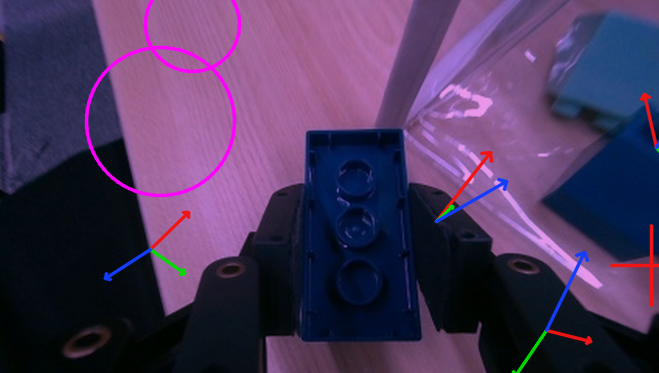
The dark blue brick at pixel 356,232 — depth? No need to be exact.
9 cm
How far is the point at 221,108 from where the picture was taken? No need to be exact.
15 cm
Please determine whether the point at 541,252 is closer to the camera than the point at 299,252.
no
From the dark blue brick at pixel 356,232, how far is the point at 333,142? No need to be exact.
3 cm
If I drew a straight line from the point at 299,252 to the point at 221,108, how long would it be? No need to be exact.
9 cm
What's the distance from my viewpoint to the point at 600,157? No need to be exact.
10 cm
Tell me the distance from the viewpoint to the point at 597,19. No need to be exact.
12 cm
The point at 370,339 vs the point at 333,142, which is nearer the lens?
the point at 370,339
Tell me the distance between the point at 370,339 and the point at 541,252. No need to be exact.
7 cm
